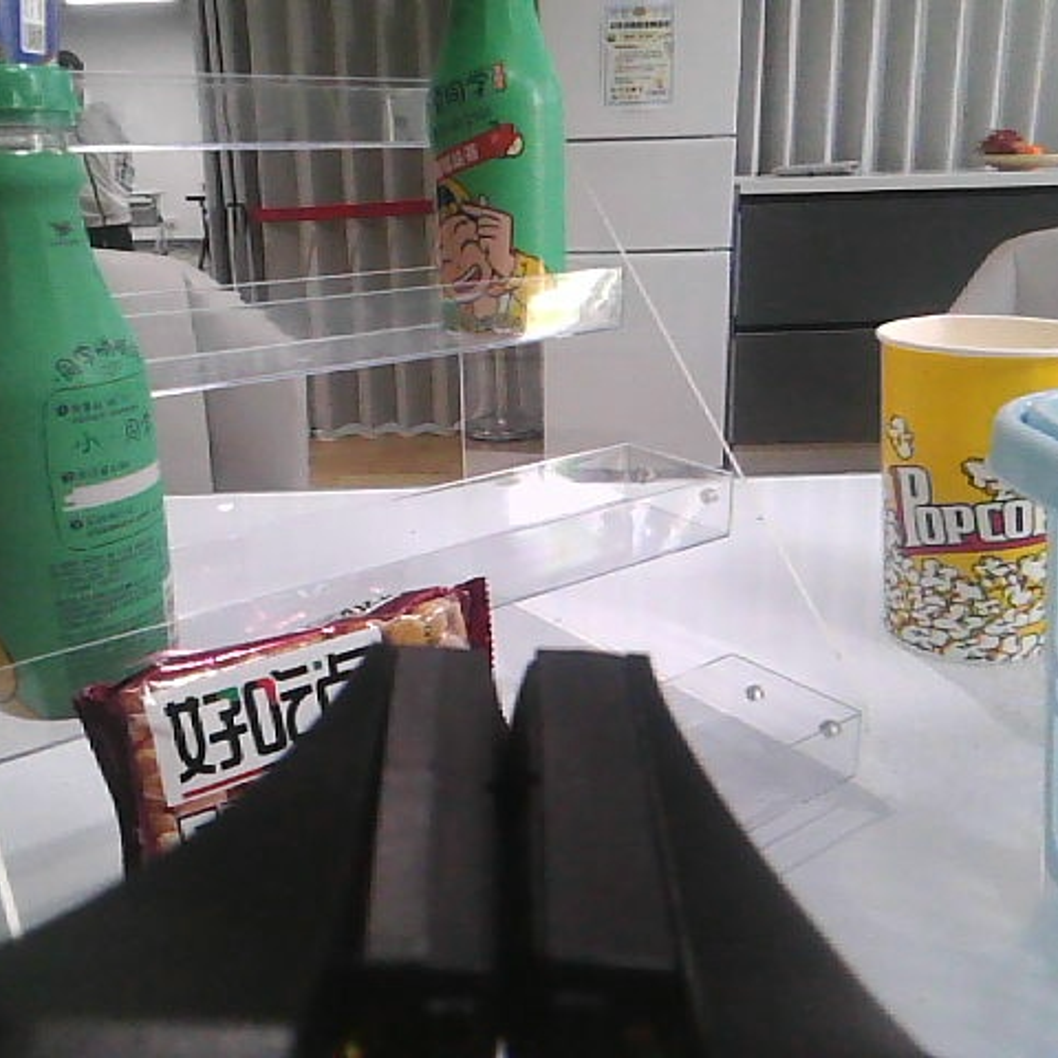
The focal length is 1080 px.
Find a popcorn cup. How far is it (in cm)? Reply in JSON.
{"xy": [984, 519], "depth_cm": 56.5}
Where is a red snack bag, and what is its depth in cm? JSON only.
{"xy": [278, 715], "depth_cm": 34.2}
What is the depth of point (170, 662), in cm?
34.0
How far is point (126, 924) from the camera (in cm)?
6.6
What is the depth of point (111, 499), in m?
0.347
